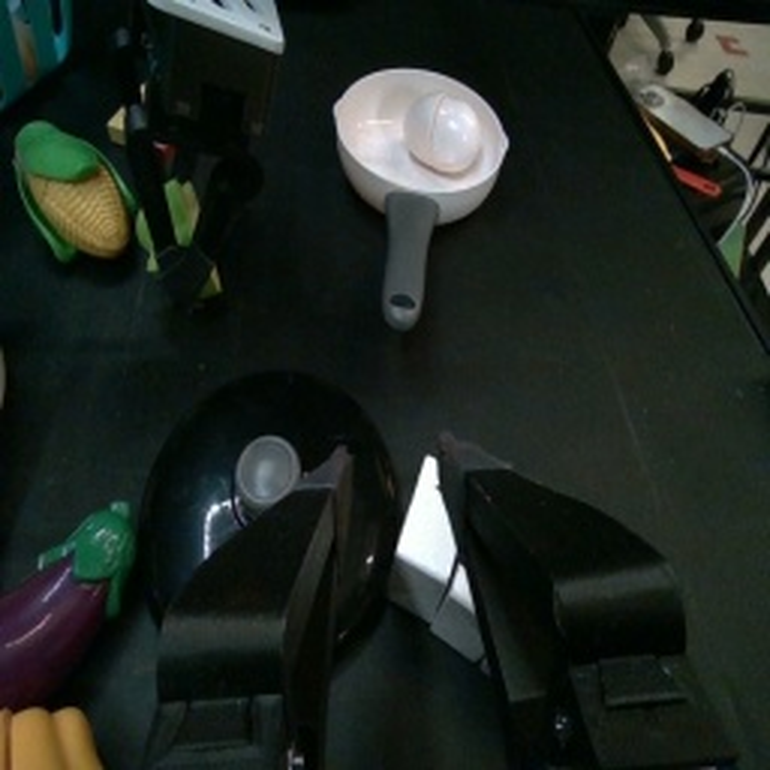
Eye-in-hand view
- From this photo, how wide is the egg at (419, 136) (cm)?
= 5.0
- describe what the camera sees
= A black tabletop with a small white pan holding a white egg-like object, a round black lid, toy corn and eggplant, a white block, and dark gripper fingers in the foreground.
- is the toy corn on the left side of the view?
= Yes, upper left.
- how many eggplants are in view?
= Just one.
